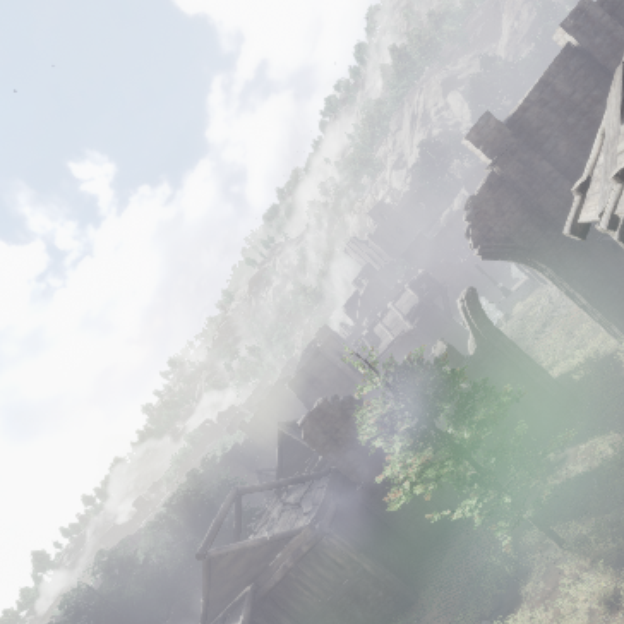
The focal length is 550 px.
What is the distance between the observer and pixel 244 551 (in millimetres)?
22758

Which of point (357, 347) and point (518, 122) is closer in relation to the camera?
point (518, 122)

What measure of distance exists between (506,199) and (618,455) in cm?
1165

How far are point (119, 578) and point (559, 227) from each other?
43.4 meters

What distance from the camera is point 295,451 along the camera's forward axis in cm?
3671

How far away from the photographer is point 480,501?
16180mm

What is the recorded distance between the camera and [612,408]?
2084 centimetres

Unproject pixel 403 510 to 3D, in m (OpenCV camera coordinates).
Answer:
(4.28, 9.26, 24.22)

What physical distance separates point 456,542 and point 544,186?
15412 millimetres

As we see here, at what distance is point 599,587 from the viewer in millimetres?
12858

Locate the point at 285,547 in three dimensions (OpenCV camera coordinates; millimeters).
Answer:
(-1140, 10221, 22331)

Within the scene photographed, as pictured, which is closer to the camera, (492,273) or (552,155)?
(552,155)

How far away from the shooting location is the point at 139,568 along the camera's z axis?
45523mm

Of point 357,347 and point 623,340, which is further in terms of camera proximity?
point 357,347

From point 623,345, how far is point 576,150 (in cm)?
832

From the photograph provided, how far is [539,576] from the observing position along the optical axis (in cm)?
1593

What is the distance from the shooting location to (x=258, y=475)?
2431 inches

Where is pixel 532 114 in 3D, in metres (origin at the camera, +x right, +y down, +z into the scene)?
(8.99, -7.78, 23.81)

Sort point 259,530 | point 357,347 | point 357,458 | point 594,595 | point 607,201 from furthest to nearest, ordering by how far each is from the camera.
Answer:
1. point 357,347
2. point 259,530
3. point 357,458
4. point 594,595
5. point 607,201

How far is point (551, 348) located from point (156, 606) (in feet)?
125

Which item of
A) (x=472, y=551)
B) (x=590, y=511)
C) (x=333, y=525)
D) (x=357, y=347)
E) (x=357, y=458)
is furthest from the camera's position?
(x=357, y=347)

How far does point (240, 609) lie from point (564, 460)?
49.8 ft

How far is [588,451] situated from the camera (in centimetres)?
1965
